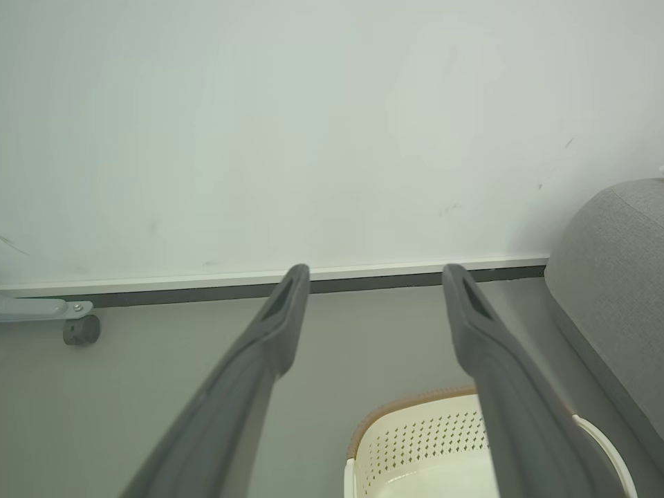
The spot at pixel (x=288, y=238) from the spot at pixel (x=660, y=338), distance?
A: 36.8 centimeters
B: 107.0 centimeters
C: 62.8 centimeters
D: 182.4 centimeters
C: 62.8 centimeters
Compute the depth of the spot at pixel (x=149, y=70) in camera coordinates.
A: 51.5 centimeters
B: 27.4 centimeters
A: 51.5 centimeters
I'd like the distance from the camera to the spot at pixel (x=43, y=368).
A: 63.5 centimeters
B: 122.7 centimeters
A: 63.5 centimeters
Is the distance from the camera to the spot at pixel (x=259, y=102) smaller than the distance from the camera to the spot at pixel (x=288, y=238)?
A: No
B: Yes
B: Yes
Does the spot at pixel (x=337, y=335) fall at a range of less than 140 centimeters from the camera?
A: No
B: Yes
B: Yes
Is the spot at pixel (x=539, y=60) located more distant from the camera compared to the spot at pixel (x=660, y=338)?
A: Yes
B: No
A: Yes
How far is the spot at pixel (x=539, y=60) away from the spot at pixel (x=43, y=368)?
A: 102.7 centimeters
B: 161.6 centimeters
A: 102.7 centimeters
